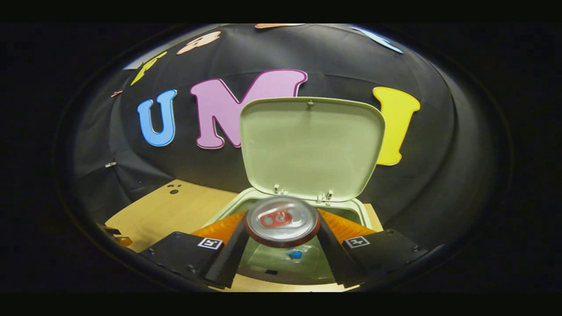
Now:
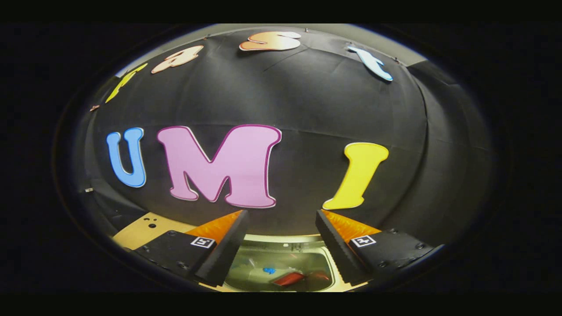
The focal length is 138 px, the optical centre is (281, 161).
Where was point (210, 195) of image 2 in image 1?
[236, 139]
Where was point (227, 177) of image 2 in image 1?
hidden
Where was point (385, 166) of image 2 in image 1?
[419, 122]
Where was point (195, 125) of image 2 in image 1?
[226, 76]
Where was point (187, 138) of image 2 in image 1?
[219, 87]
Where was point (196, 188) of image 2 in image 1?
[222, 133]
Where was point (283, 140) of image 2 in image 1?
[310, 80]
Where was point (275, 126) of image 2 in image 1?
[300, 69]
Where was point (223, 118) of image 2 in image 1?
[252, 68]
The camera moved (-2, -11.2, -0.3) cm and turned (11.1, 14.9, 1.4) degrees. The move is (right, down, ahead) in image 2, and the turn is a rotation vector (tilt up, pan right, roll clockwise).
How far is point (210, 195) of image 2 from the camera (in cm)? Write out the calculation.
Match in image 1: (236, 139)
Lens distortion: too large to triangulate
Depth ≈ 37.1 cm
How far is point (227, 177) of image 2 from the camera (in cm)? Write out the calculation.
Match in image 1: hidden, so can't triangulate
Depth ≈ 35.3 cm
